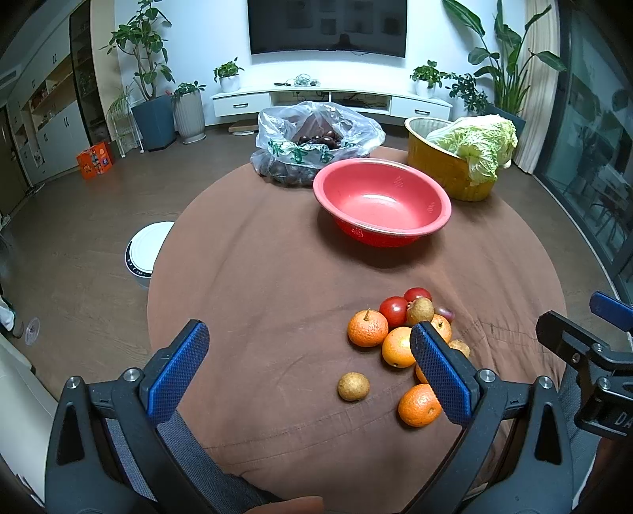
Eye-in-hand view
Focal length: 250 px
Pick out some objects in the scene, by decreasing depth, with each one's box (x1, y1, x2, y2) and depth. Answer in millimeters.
green potted plant: [172, 81, 206, 144], 1754 mm
white tv cabinet: [212, 85, 452, 120], 1617 mm
green potted plant: [214, 57, 244, 93], 1559 mm
green potted plant: [410, 60, 447, 98], 1422 mm
green potted plant: [445, 73, 488, 119], 1397 mm
white trash can: [125, 221, 174, 289], 561 mm
red plastic basin: [313, 158, 451, 247], 389 mm
clear plastic bag: [250, 101, 385, 185], 389 mm
yellow pot: [405, 117, 495, 201], 374 mm
green cabbage: [425, 115, 518, 185], 281 mm
red tomato: [404, 287, 432, 302], 239 mm
red tomato: [379, 296, 407, 328], 223 mm
small brown potato: [407, 297, 434, 327], 205 mm
small brown potato: [448, 339, 470, 359], 196 mm
small brown potato: [337, 372, 370, 402], 179 mm

